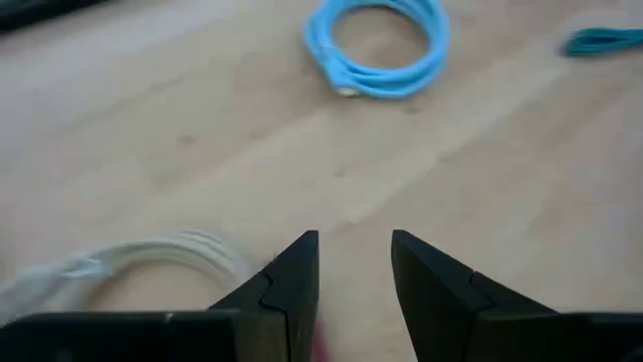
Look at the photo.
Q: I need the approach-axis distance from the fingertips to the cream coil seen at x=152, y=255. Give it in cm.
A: 8.8 cm along the approach axis.
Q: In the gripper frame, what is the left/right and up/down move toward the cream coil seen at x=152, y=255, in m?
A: Aligning the claw with the cream coil seen at x=152, y=255 in the gripper's own frame takes 0.124 m to the left and 0.062 m down.
